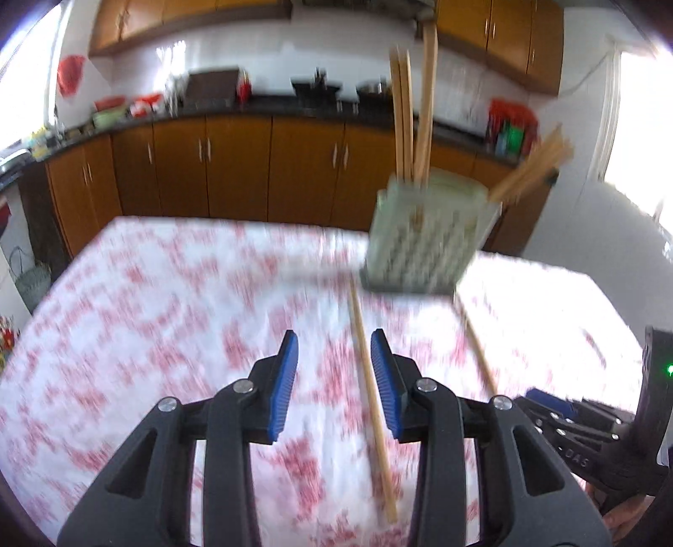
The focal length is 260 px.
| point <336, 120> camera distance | 45.5 inches |
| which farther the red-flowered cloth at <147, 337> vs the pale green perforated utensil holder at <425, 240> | the pale green perforated utensil holder |
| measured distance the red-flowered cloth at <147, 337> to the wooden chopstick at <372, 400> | 8.9 inches |
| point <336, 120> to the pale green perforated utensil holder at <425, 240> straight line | 46.0 inches |
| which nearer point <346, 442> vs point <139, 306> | point <346, 442> |
